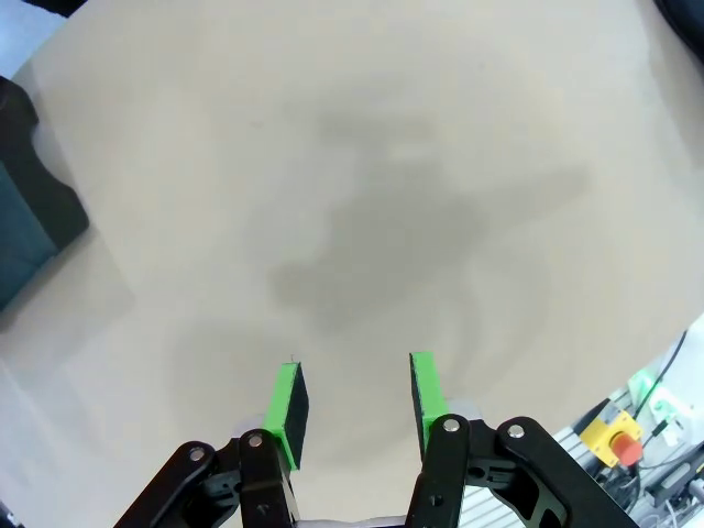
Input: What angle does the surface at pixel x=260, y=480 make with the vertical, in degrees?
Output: 3 degrees
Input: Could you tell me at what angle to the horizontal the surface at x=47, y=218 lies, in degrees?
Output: 90 degrees
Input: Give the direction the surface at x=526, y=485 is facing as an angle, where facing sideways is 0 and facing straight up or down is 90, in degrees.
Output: 18 degrees
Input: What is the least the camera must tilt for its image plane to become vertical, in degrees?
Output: 80 degrees
